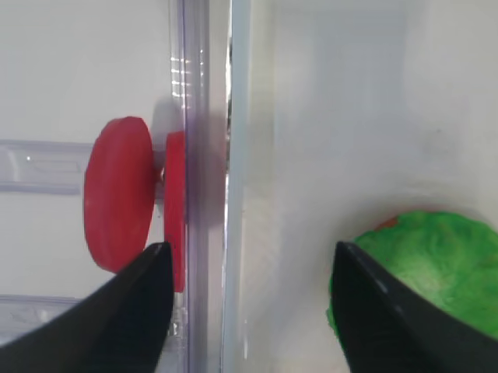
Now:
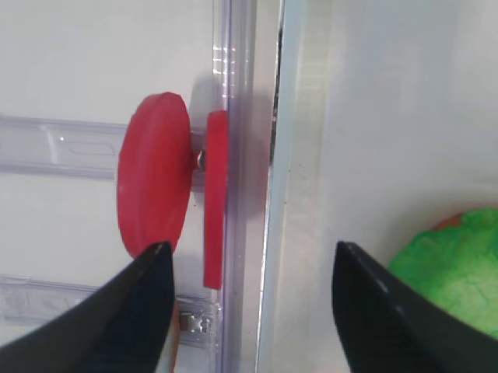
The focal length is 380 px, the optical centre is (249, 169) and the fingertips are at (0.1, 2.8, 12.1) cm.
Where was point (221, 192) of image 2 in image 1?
[180, 204]
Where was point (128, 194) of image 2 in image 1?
[95, 208]
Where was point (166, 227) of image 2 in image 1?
[131, 237]
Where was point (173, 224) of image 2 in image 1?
[138, 234]
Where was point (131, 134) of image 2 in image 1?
[96, 155]
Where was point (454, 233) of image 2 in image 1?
[391, 233]
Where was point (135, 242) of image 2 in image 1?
[102, 253]
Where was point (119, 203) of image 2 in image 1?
[86, 216]
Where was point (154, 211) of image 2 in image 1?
[119, 223]
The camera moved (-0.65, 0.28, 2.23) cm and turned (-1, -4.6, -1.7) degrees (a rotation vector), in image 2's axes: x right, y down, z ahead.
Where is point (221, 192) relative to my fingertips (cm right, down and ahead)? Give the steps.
Match in image 1: (180, 204)
Lens distortion: small
Corrected for the turn = (180, 204) rotated by (1, 4.6, 1.7) degrees = (210, 195)
Shift in x = 210 - 221 = -11 px
Pixels from centre = 210 - 249 = -39 px
Depth = (focal length * move right - pixels from centre * move ahead) / shift = (380 * (-0.65) - (-39) * 2.23) / (-11) = (-247 - (-86.97)) / (-11) = -160.03 / (-11) = 14.5 cm
Right of the camera = (x - centre x) * depth / focal length = (221 - 249) * 14.5 / 380 = -1.1 cm
Down from the camera = (y - centre y) * depth / focal length = (192 - 169) * 14.5 / 380 = 0.9 cm
From the fingertips = (right, down, depth) - fingertips = (-1.1, 0.9, 14.5) - (0.1, 2.8, 12.1) = (-1.2, -1.9, 2.4) cm
Between the fingers? no
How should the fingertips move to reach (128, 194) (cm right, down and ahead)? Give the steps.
Match in image 1: (95, 208)
Lens distortion: small
Corrected for the turn = (95, 208) rotated by (1, 4.6, 1.7) degrees = (129, 196)
Shift in y = 196 - 194 = 2 px, too small to triangulate
Estimated depth: about 13.9 cm
Right of the camera = (x - centre x) * depth / focal length = (128 - 249) * 13.9 / 380 = -4.4 cm
Down from the camera = (y - centre y) * depth / focal length = (194 - 169) * 13.9 / 380 = 0.9 cm
From the fingertips = (right, down, depth) - fingertips = (-4.4, 0.9, 13.9) - (0.1, 2.8, 12.1) = (-4.5, -1.9, 1.8) cm
Between the fingers? no
